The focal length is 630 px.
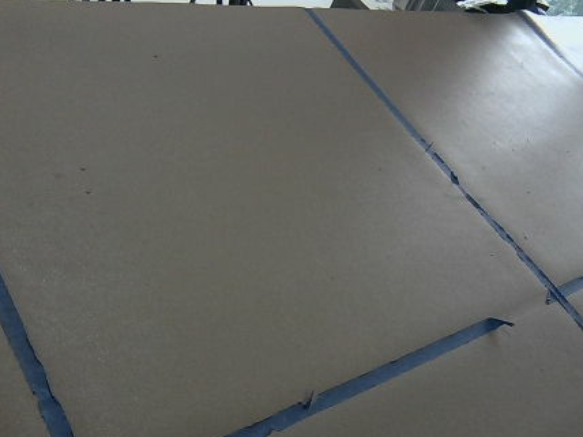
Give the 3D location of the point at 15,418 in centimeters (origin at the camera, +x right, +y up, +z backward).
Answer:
(-13.0, -9.5, -29.4)

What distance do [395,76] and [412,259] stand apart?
0.263 metres

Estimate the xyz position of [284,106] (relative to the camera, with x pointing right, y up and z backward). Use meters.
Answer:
(-0.006, 0.096, -0.558)

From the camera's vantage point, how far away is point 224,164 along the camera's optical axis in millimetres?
476

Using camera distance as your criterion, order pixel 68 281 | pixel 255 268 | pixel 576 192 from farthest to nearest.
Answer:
pixel 576 192, pixel 255 268, pixel 68 281

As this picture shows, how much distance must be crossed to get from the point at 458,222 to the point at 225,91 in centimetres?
22.5

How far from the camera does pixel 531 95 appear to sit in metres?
0.771

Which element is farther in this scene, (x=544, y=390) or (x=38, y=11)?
(x=38, y=11)

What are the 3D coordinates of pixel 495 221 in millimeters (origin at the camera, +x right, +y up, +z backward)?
(180, -3, -559)

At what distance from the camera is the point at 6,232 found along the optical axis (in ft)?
1.197

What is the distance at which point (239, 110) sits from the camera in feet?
1.736

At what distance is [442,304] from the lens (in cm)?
45.8

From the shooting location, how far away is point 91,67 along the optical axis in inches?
19.56

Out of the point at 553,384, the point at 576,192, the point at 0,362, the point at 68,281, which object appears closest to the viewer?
the point at 0,362

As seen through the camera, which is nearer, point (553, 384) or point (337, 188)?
point (553, 384)

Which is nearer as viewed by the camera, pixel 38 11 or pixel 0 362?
pixel 0 362

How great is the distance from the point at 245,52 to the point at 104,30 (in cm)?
12.8

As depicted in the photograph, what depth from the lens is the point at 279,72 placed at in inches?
23.40

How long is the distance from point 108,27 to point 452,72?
1.271 ft

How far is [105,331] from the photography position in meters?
0.343

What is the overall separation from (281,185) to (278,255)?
7.2 centimetres

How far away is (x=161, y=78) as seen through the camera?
520 mm

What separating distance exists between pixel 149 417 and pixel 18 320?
0.086 meters
